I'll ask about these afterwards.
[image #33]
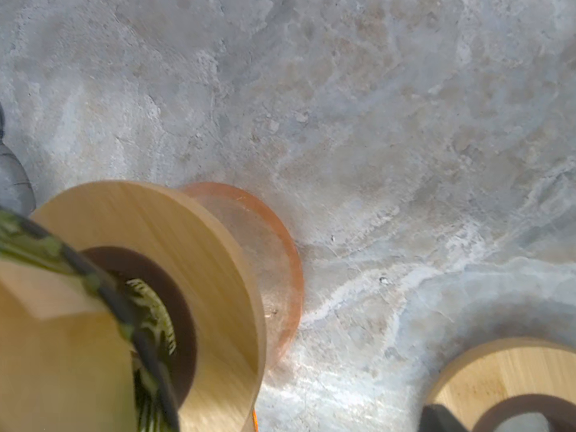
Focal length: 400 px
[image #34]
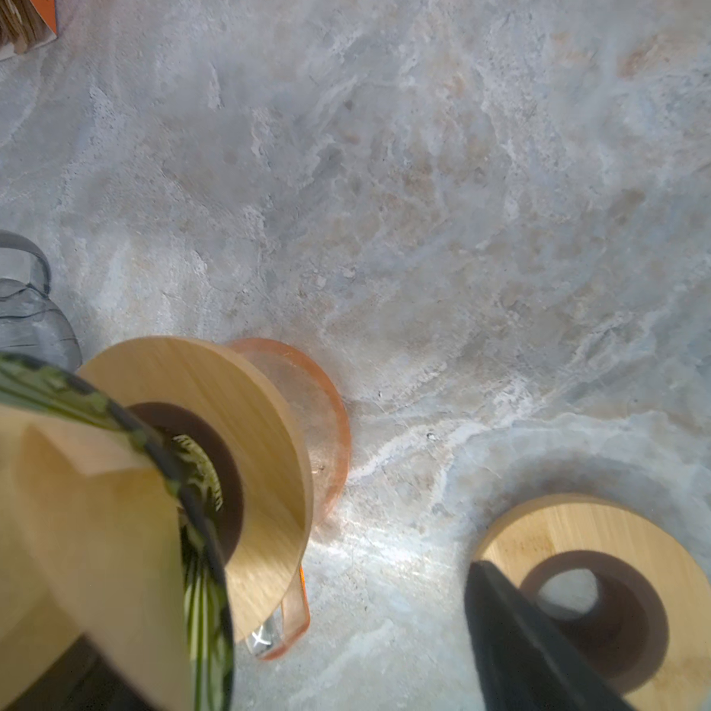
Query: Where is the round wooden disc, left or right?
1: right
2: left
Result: 1
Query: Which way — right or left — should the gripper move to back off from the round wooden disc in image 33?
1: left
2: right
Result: 1
